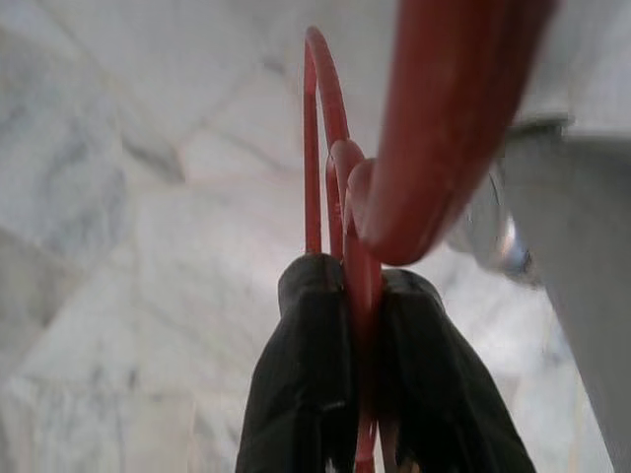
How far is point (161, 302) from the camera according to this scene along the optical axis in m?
0.735

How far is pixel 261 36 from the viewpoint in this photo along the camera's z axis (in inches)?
23.19

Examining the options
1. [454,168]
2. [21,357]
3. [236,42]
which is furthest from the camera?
[21,357]

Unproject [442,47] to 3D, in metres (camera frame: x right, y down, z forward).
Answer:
(0.019, -0.029, 0.061)

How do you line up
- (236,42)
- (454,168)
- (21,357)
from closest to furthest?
(454,168) → (236,42) → (21,357)

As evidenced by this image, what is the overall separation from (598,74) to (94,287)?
89.5 centimetres

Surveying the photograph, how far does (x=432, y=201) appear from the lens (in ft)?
0.240

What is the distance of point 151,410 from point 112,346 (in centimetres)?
15.3

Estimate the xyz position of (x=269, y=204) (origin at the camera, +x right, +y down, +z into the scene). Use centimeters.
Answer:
(-7.9, -5.0, 65.6)

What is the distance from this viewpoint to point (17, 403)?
2.773 feet

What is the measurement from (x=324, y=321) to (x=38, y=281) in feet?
2.933

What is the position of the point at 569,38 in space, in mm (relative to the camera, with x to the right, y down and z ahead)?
(342, -266, 538)

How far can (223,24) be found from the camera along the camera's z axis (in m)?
0.592

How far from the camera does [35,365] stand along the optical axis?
82.4 centimetres

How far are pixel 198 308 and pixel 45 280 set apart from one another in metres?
0.316

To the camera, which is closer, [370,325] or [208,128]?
[370,325]

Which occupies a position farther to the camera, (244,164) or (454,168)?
(244,164)

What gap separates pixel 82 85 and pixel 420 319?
2.438ft

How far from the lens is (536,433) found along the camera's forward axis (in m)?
0.716

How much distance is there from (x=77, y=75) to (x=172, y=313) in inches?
16.98

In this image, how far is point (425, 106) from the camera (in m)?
0.067

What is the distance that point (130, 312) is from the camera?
753 millimetres

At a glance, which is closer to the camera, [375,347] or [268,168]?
[375,347]
